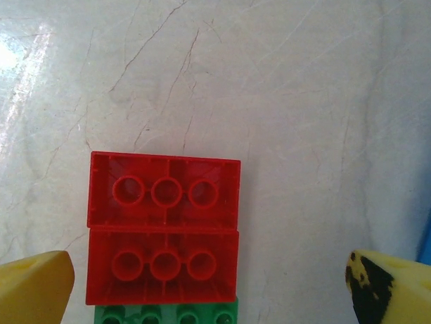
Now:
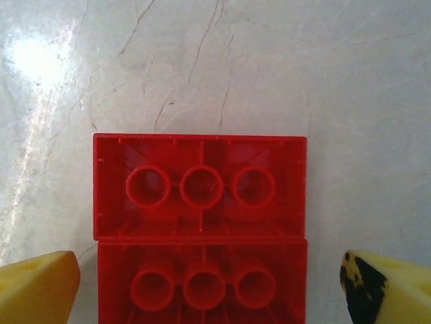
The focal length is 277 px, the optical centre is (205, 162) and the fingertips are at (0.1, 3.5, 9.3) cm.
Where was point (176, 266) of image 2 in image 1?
[145, 250]
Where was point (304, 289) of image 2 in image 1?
[236, 267]
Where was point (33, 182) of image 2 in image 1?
[36, 184]
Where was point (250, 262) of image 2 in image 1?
[198, 247]
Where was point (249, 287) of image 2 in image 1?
[198, 265]
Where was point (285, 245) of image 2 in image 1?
[223, 235]
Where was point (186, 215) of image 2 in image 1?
[154, 213]
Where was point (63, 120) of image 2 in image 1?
[63, 137]
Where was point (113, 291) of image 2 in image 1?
[99, 265]
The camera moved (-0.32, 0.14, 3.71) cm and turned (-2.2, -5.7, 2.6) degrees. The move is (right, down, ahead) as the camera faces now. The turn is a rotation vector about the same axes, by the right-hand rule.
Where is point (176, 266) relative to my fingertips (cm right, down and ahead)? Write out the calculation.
Same point in image 1: (145, 250)
Lens distortion: small
With the camera's turn undone = (145, 250) rotated by (2.2, 5.7, -2.6) degrees = (178, 239)
Parallax in y = 239 - 266 = -27 px
Pixels from centre = 239 - 162 = 77 px
Depth = (focal length · move down - pixels from centre · move ahead) / parallax = (277 · 0.14 - 77 · 3.71) / (-27) = (38.78 - 285.67) / (-27) = -246.89 / (-27) = 9.1 cm
Right of the camera = (x - centre x) · depth / focal length = (176 - 205) · 9.1 / 277 = -1.0 cm
Down from the camera = (y - centre y) · depth / focal length = (266 - 162) · 9.1 / 277 = 3.4 cm
Offset = (right, down, depth) - fingertips = (-1.0, 3.4, 9.1) - (0.1, 3.5, 9.3) = (-1.1, -0.1, -0.2) cm
Between the fingers? yes
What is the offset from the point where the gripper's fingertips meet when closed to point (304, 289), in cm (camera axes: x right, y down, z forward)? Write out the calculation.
Same point in image 1: (236, 267)
Lens distortion: small
With the camera's turn undone = (236, 267) rotated by (2.2, 5.7, -2.6) degrees = (268, 255)
Parallax in x = 268 - 304 = -36 px
Pixels from centre = 268 - 205 = 63 px
Depth = (focal length · move right - pixels from centre · move ahead) / parallax = (277 · (-0.32) - 63 · 3.71) / (-36) = (-88.64 - 233.73) / (-36) = -322.37 / (-36) = 9.0 cm
Right of the camera = (x - centre x) · depth / focal length = (304 - 205) · 9.0 / 277 = 3.2 cm
Down from the camera = (y - centre y) · depth / focal length = (289 - 162) · 9.0 / 277 = 4.1 cm
Offset = (right, down, depth) - fingertips = (3.2, 4.1, 9.0) - (0.1, 3.5, 9.3) = (3.1, 0.6, -0.3) cm
Between the fingers? maybe
